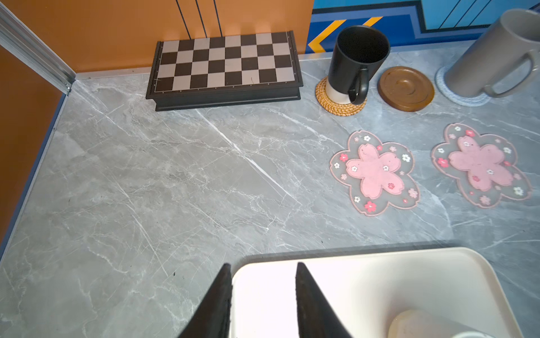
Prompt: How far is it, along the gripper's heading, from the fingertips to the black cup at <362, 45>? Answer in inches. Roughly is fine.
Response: 13 inches ahead.

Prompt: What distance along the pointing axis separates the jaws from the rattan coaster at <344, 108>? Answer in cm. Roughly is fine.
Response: 34 centimeters more.

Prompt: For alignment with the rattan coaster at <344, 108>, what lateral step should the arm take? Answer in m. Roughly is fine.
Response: 0.17 meters right or so.

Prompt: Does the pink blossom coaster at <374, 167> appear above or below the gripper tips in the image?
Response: The pink blossom coaster at <374, 167> appears above the gripper tips in the image.

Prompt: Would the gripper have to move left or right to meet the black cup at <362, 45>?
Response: The black cup at <362, 45>? right.

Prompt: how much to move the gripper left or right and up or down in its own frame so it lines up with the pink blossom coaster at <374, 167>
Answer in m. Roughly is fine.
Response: Move 0.21 meters right and 0.07 meters down.

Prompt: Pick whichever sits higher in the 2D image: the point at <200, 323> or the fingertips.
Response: The fingertips are higher in the 2D image.

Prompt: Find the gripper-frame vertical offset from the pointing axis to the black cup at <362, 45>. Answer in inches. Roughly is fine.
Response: Move 5 inches up.

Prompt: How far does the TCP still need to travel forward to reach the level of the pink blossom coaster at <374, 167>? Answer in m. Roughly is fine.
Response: 0.25 meters in the pointing direction.

